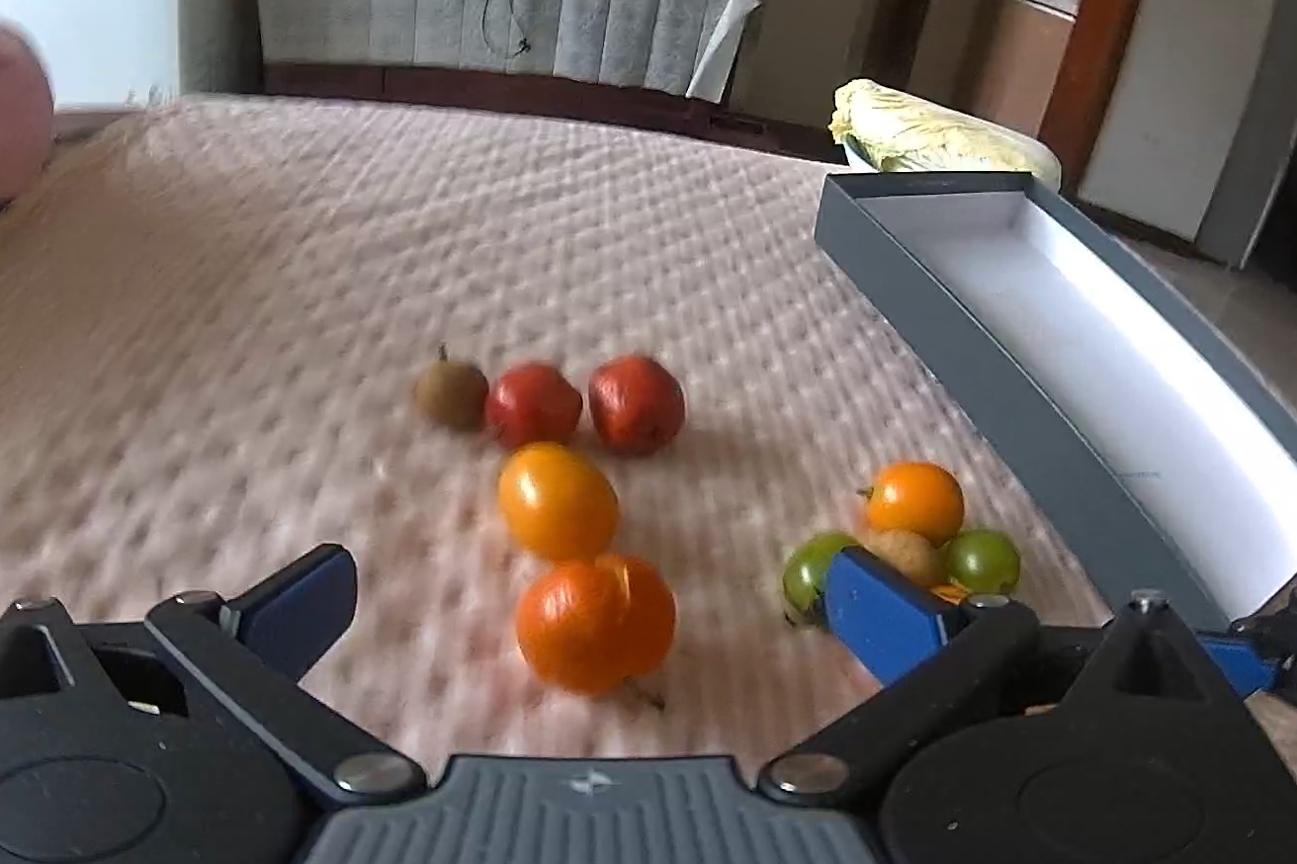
Is the brown kiwi at pixel <453, 392> most distant from the left or right edge of the photo?
right
Suppose one were moved onto the camera's line of sight to the other, both keeping their distances. Which of the brown kiwi at pixel <453, 392> or the orange tangerine at pixel <597, 623> would be blocked?
the brown kiwi
